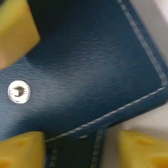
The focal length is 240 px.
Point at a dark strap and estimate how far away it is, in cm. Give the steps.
Position in the image: (74, 165)
Opposite edges: (46, 157), (100, 165)
Size in pixels = √((100 − 46)² + (165 − 157)²) = 55 px
Physical size ≈ 2.1 cm
Distance = focal length × physical size ÷ size in pixels = 240 × 2.1 ÷ 55 = 9.2 cm
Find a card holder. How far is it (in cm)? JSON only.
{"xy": [86, 56], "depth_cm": 8.6}
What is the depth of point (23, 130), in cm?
9.2
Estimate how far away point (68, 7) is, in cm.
9.0
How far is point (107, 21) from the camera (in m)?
0.085
